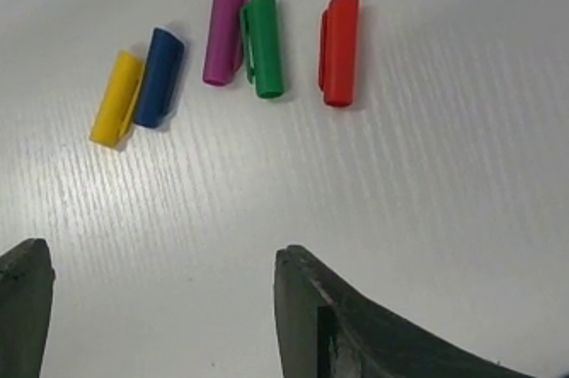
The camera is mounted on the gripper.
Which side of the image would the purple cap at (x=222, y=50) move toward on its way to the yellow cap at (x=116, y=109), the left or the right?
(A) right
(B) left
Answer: B
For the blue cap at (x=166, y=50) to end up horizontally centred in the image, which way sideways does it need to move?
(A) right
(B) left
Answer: A
